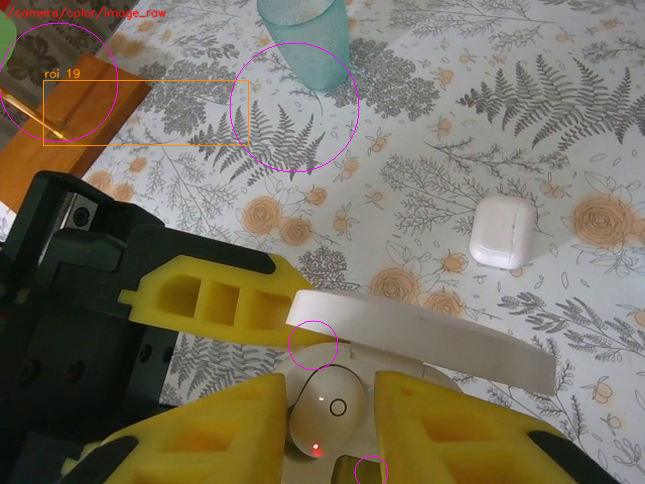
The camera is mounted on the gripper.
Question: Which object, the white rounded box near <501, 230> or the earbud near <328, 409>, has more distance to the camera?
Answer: The white rounded box

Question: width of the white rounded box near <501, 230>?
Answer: About 4.4 cm

